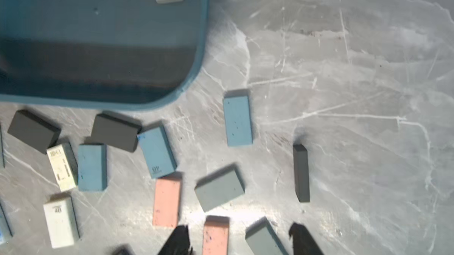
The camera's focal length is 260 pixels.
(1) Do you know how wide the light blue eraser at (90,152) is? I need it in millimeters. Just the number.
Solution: 28
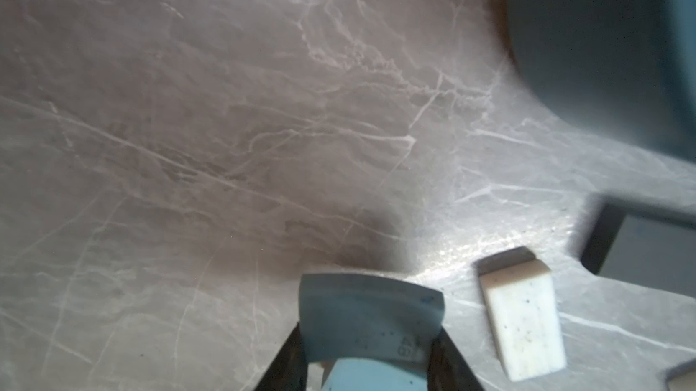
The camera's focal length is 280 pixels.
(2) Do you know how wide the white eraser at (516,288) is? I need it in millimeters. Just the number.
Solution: 25
